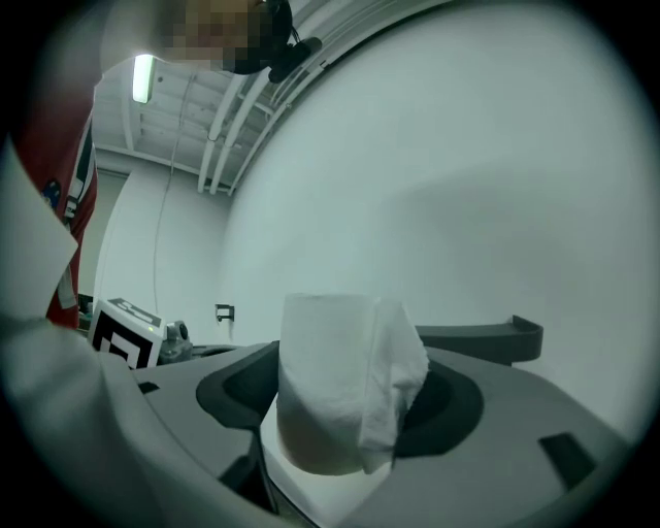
Of the surface at <298, 273> and the surface at <204, 336>, the more distant from the viewpoint is the surface at <204, 336>.
Of the surface at <282, 128> and the surface at <327, 192>, the more distant from the viewpoint is the surface at <282, 128>.
Of the surface at <424, 146> and the surface at <284, 232>, the more distant from the viewpoint is the surface at <284, 232>.
